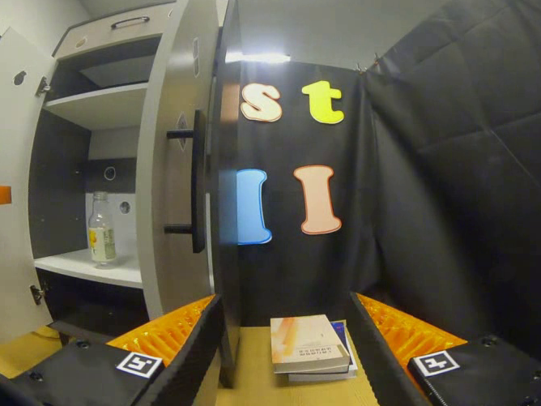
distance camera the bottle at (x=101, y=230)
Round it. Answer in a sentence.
It's 0.53 m away.

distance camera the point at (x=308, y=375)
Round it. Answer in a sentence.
It's 0.49 m away.

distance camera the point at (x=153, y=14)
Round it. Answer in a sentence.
It's 0.47 m away.

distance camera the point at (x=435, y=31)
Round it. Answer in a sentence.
It's 0.60 m away.

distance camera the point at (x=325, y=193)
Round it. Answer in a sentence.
It's 1.04 m away.

